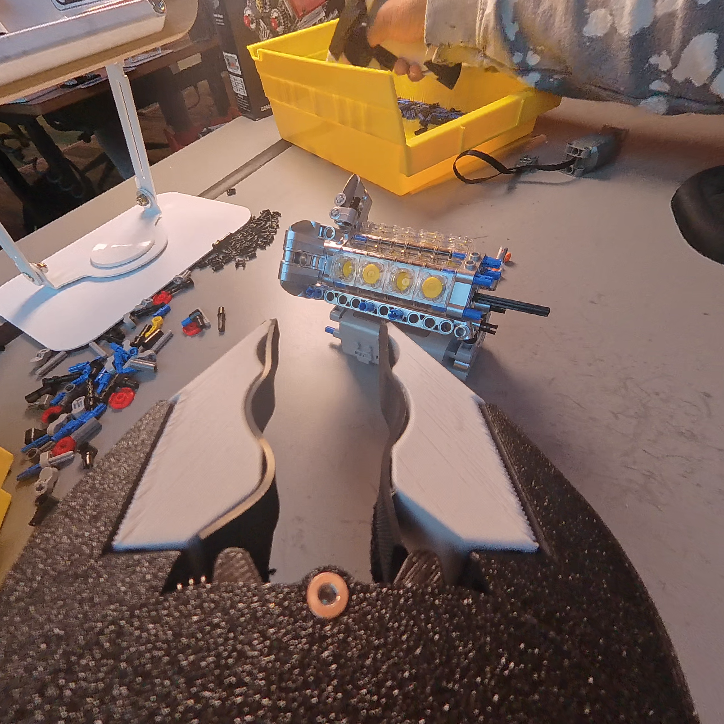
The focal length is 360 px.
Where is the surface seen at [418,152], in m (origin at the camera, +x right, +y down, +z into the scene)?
(0.047, -0.183, 0.325)

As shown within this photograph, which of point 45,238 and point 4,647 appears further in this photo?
point 45,238

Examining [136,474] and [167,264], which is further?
[167,264]

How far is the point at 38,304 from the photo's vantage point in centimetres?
30.1

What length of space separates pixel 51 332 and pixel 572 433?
37.3cm

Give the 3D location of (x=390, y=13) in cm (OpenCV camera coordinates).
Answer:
(2.6, -35.5, 37.7)

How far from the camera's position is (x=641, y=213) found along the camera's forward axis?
12.27 inches

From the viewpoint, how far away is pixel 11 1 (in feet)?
0.648

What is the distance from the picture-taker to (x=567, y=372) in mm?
219

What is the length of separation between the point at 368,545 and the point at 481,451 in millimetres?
107

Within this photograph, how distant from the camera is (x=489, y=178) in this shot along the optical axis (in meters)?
0.374

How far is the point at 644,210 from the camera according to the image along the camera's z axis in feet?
1.030

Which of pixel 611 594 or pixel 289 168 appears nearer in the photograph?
pixel 611 594

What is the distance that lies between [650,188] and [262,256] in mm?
341

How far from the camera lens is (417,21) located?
1.208 feet

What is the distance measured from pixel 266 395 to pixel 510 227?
0.950ft

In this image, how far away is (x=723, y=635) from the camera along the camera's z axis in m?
0.140

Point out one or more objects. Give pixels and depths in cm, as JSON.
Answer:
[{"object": "grey worktop", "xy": [603, 400], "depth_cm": 20.5}, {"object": "grey brick-built engine model", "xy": [388, 279], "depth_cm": 18.3}]
